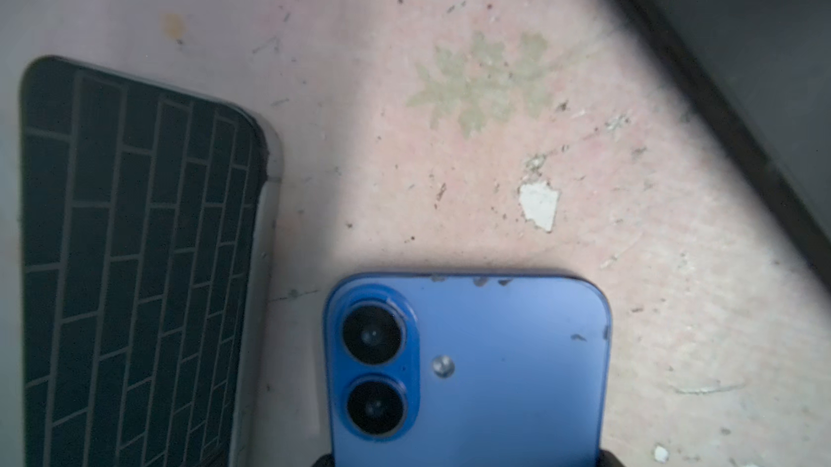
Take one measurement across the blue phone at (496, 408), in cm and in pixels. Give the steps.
Real size ≈ 6.7 cm
Opposite edges: (328, 408), (603, 408)
Size in pixels = 603 - 328 = 275 px
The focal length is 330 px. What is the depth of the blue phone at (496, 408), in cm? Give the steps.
Distance from the camera = focal length * real size / size in pixels = 330 * 6.7 / 275 = 8.0 cm
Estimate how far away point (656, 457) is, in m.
0.09
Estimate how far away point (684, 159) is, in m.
0.08
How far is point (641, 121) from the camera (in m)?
0.08
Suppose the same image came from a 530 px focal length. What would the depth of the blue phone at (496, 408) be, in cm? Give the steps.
Distance from the camera = focal length * real size / size in pixels = 530 * 6.7 / 275 = 12.9 cm
